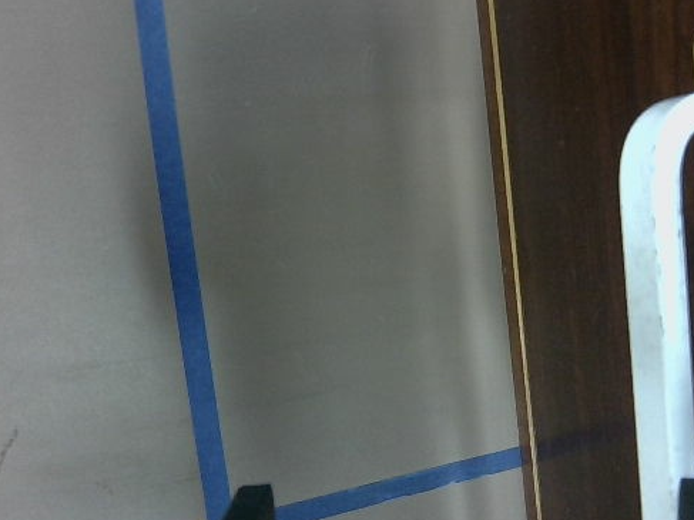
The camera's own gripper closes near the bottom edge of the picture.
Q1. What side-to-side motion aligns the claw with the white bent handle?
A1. Approximately 39 millimeters to the right.

